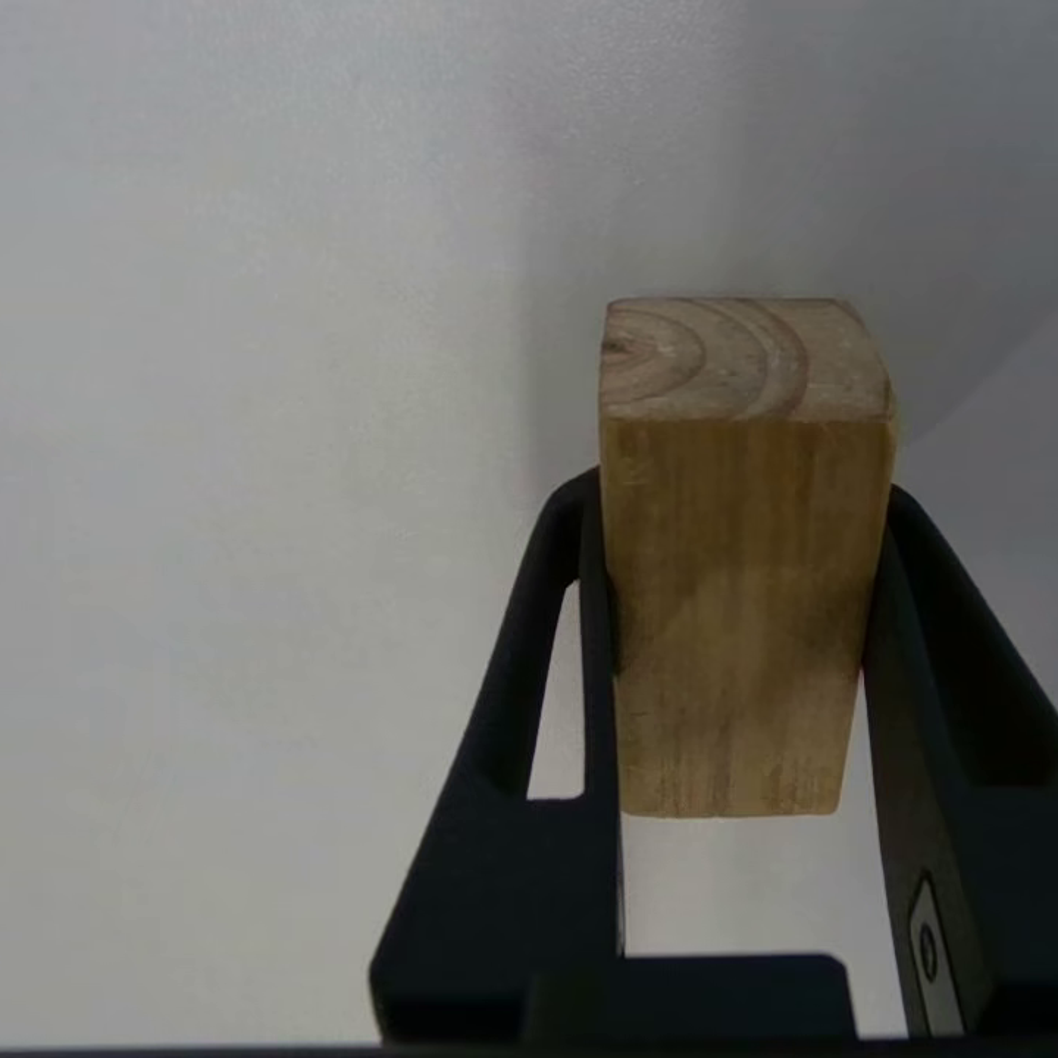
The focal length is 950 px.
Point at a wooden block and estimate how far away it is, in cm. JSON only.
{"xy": [748, 401], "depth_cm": 9.5}
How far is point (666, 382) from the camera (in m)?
0.10
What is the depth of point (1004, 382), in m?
0.12
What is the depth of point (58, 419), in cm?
14.2
